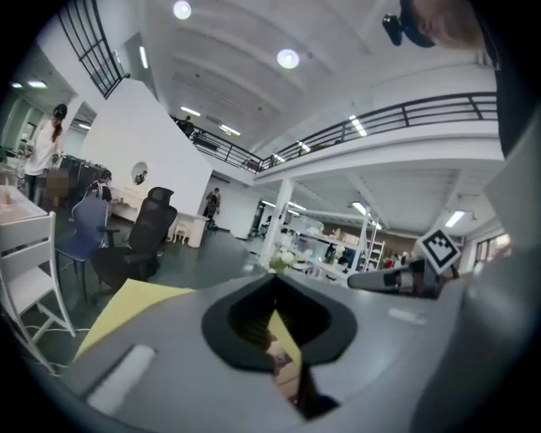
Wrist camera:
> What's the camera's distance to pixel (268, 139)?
Around 583.7 cm.
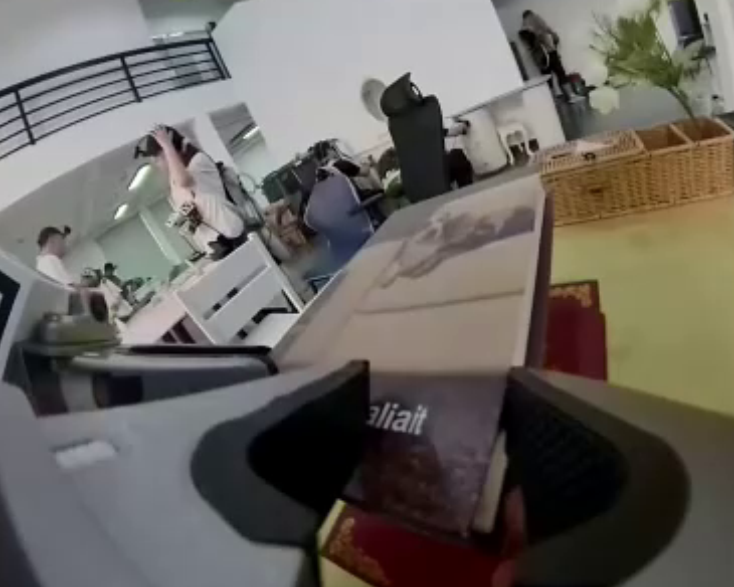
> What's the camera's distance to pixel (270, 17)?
Around 308.0 cm.
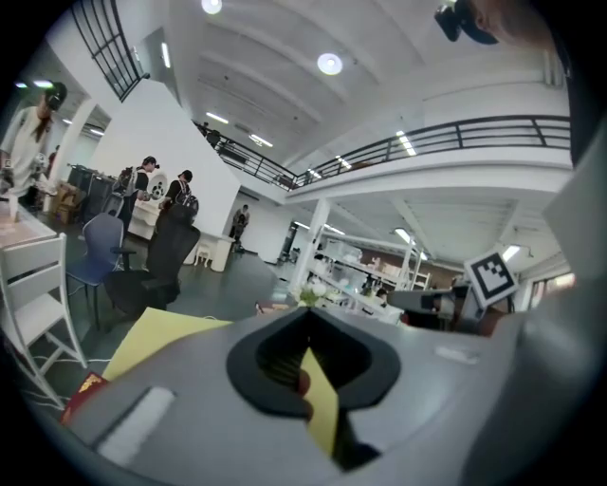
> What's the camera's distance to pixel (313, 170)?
Around 482.8 cm.
